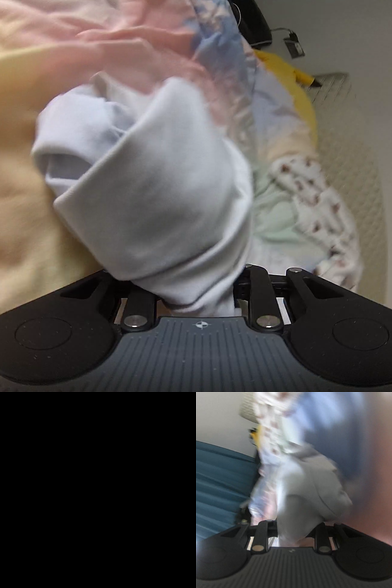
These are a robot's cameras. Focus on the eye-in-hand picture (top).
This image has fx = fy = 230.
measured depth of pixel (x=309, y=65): 37.7 in
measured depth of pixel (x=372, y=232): 28.4 in
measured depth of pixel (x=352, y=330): 1.8 in
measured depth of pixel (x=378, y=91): 30.7 in
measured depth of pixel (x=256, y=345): 1.9 in
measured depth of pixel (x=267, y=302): 2.8 in
